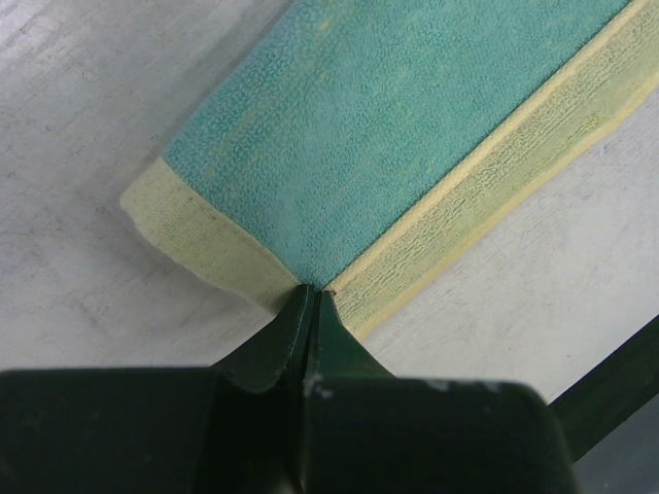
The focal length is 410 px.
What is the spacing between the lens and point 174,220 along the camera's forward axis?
122 millimetres

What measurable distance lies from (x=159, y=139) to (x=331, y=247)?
2.62 inches

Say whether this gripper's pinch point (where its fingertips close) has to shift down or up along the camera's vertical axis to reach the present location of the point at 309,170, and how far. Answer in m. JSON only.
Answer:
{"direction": "up", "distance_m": 0.043}

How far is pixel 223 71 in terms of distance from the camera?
0.108 meters

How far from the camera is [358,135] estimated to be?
5.11 inches

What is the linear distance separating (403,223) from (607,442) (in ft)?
1.274

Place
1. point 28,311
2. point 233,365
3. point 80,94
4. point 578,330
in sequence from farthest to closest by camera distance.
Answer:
1. point 578,330
2. point 28,311
3. point 80,94
4. point 233,365

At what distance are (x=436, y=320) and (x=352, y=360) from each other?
12.3 centimetres

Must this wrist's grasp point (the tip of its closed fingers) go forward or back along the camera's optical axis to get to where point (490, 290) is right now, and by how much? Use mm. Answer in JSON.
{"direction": "forward", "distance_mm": 51}

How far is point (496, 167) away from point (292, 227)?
0.280 ft

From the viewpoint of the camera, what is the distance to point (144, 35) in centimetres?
9.8

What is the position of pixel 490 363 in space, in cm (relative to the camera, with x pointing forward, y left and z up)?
(23.5, -9.5, -6.5)

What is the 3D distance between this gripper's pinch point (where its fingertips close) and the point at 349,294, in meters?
0.018

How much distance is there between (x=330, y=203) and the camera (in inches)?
5.43

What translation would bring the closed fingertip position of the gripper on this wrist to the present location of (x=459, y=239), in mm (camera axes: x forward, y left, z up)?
(22, -61, 22)

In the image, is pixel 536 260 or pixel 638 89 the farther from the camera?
pixel 536 260

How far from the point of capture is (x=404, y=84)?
0.127 m

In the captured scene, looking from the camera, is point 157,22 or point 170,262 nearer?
point 157,22

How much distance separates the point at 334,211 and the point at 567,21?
0.344 ft

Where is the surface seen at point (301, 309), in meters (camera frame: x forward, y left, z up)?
(0.118, 0.008, -0.017)

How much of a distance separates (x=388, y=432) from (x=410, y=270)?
0.142 meters

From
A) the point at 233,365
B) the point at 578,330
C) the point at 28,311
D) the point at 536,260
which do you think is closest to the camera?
the point at 233,365

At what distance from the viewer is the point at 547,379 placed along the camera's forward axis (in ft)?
0.898

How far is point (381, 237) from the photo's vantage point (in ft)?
0.503

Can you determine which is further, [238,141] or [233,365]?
[238,141]

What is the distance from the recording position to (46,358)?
0.128 meters

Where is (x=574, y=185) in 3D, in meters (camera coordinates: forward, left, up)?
(0.187, -0.115, 0.031)
